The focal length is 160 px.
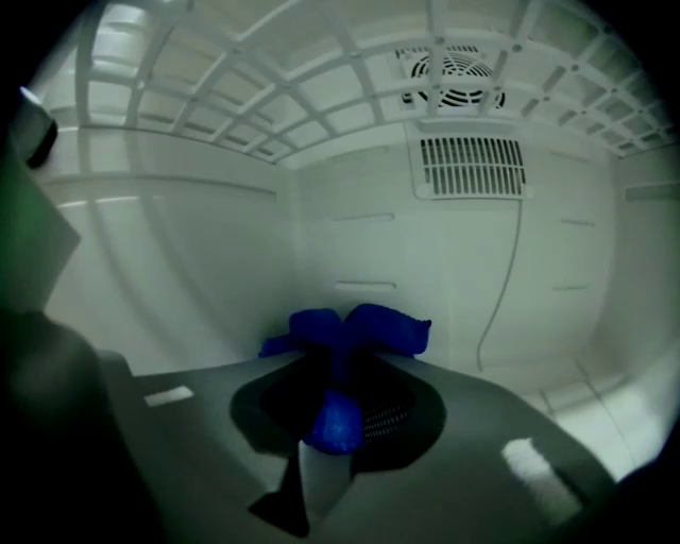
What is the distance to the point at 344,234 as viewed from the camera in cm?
14.5

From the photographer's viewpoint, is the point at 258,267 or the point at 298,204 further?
the point at 298,204

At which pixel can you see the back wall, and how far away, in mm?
(404, 265), 131 mm

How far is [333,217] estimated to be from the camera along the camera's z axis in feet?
0.477

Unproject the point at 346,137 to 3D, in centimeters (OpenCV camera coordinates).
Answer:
(0.3, -12.0, 12.3)

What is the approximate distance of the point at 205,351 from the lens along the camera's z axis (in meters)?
0.081

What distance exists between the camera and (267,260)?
134 mm

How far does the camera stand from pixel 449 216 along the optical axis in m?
0.109

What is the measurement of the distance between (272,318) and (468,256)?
0.578ft

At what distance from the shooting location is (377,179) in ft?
0.407

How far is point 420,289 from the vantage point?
12.9 cm

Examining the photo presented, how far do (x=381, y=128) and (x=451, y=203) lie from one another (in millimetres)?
87

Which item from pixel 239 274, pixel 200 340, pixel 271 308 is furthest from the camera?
pixel 271 308

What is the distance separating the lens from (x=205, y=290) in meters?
0.085

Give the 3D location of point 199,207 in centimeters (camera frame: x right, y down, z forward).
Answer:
(-9.2, -3.9, 7.9)

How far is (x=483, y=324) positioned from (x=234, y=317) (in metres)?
0.206

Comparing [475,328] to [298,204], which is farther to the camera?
[298,204]

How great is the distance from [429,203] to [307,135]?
131mm
